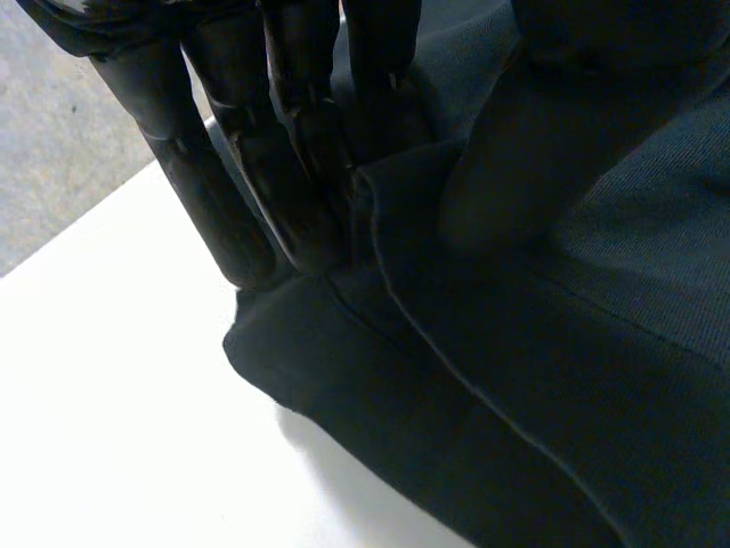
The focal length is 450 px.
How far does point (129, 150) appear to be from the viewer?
585mm

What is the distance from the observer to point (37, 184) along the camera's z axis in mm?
545

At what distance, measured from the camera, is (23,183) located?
1.764ft

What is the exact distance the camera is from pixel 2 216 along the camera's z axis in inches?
21.17

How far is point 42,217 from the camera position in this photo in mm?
559

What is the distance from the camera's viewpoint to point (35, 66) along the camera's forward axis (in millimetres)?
509

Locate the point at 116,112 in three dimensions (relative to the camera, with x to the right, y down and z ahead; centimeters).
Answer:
(-31.6, -21.0, 56.4)

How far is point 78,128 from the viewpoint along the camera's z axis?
548 mm

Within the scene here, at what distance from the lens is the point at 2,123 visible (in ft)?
1.68

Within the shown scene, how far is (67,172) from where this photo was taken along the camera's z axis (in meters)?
0.56

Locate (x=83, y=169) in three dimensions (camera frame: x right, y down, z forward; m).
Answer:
(-0.359, -0.138, 0.565)
